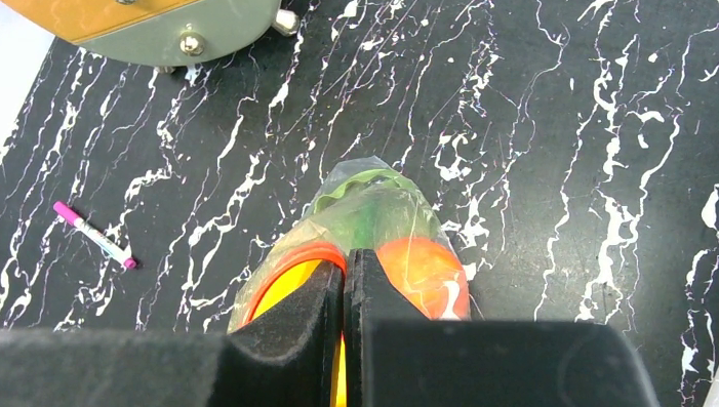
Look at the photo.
(1) What's the camera depth reading for point [55, 45]? Reply in plain English.
Solution: Around 59.6 cm.
(2) How much farther off is point [174, 310] than point [635, 147]? Reply in plain English.
Solution: Roughly 11.1 cm farther from the camera.
(3) How far is point [696, 141] from me, looking through this camera? Reply in plain English.
Solution: I'd estimate 30.5 cm.
(4) Measure point [44, 80] to point [635, 147], straight line. Reply in plain English.
Solution: About 68.0 cm apart.
(5) Depth estimate for point [44, 80], please. Reply in plain English.
Solution: Looks like 58.7 cm.
(6) Which is at less depth: point [169, 260] or point [448, 233]? Reply in plain English.
Solution: Point [448, 233], by the look of it.
